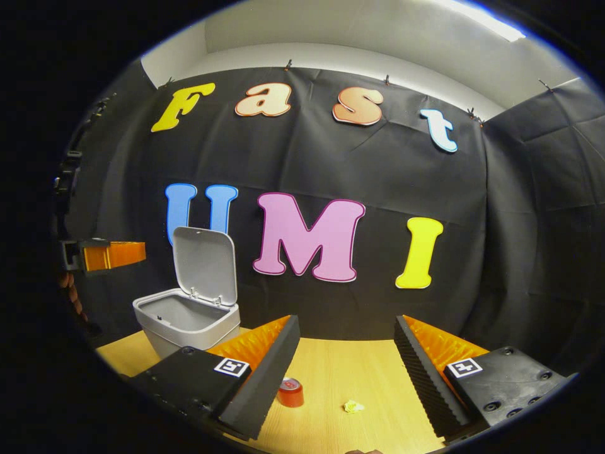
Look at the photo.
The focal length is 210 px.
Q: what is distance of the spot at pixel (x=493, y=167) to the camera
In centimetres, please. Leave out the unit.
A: 58.7
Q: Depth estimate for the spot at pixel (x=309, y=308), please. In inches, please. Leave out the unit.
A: 25.7
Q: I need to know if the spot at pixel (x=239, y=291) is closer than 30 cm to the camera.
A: No
